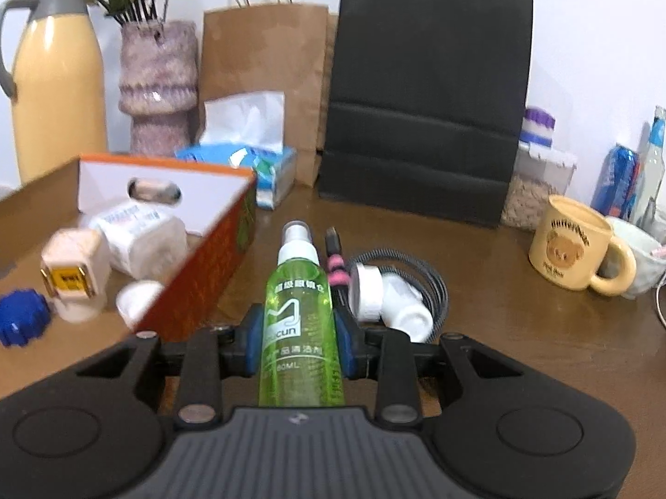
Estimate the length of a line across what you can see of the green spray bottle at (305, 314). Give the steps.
True size ≈ 2.6 cm
Edges: (263, 314), (333, 315)
Apparent size = √((333 - 263)² + (315 - 314)²) = 70 px
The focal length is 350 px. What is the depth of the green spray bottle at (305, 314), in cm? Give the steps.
Depth = focal length · true size / apparent size = 350 · 2.6 / 70 = 13.0 cm
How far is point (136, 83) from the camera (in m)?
0.444
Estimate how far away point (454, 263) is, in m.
0.334
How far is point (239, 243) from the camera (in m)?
0.290
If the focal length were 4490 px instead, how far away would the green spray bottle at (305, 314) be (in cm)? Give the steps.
Depth = focal length · true size / apparent size = 4490 · 2.6 / 70 = 166.8 cm
